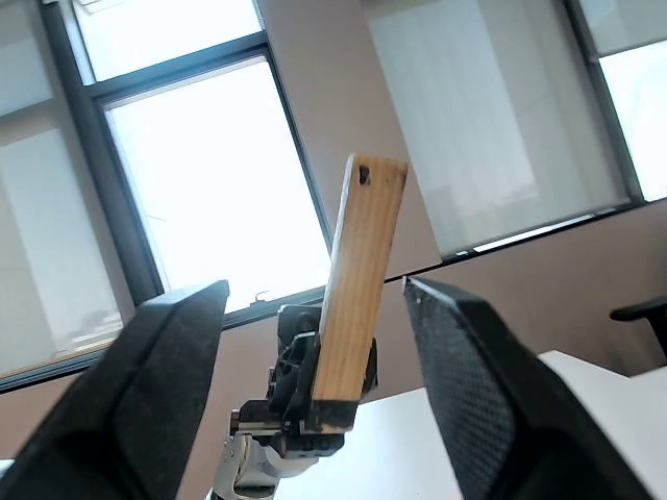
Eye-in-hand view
- Which one is deeper in the image, point (85,173) or the held crossbar seen at (352,281)? Answer in a sentence.
- Point (85,173) sits farther back.
- Are the camera and point (471,390) more than 0.37 feet apart? (yes/no)
- no
- For this image, determine the depth of point (415,94). I need it in feet. Answer in a sentence.
- The camera is 5.0 feet from point (415,94).
- the depth at point (429,81)? I need it in feet. Tell me briefly.
- 5.0 feet, roughly.
- Which is the closer of the two, point (551,459) or point (634,181)? Tell me briefly.
- Going with point (551,459).
- Is point (134,246) less than 8 feet out from the lens? (yes/no)
- yes
- Estimate the distance that separates point (85,173) and the held crossbar seen at (352,281). I need it in feet. Answer in a sentence.
- It comes to 5.8 feet.
- How far would I have to move to get from point (471,390) to point (429,81) in a straight line? I need it in feet. Answer in a sentence.
- The distance is about 5.9 feet.
